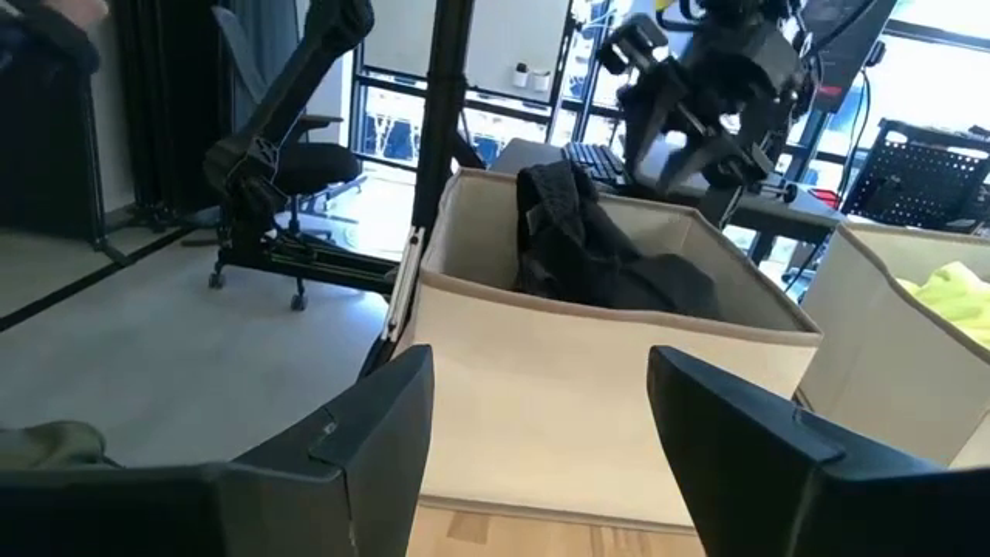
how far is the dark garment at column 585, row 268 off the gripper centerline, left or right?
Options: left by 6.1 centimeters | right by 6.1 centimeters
right by 6.1 centimeters
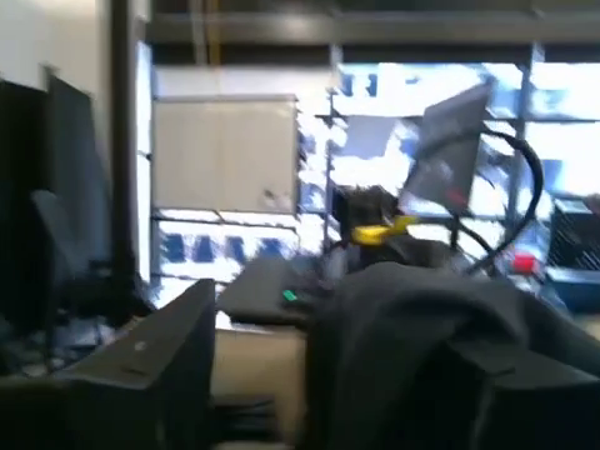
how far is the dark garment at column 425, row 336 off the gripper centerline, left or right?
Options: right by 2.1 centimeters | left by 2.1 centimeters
right by 2.1 centimeters
